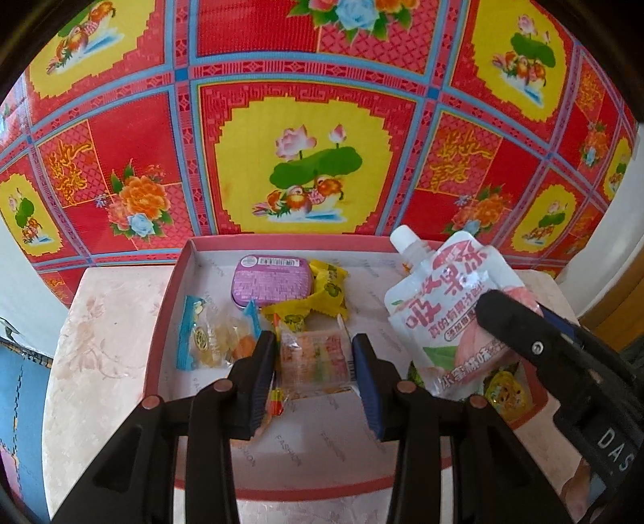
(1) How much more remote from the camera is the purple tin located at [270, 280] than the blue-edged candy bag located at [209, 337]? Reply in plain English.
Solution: Subtracting the depth of the blue-edged candy bag located at [209, 337] from that of the purple tin located at [270, 280] gives 4.1 cm.
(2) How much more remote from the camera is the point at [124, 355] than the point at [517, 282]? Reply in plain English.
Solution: Subtracting the depth of the point at [517, 282] from that of the point at [124, 355] gives 5.2 cm.
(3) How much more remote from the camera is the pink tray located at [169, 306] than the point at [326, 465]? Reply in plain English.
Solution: Subtracting the depth of the point at [326, 465] from that of the pink tray located at [169, 306] gives 2.9 cm.
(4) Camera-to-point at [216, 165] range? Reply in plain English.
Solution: The z-distance from the camera to the point at [216, 165] is 13.8 cm.
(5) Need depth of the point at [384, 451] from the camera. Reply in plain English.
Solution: From the lens, the point at [384, 451] is about 12.1 cm away.
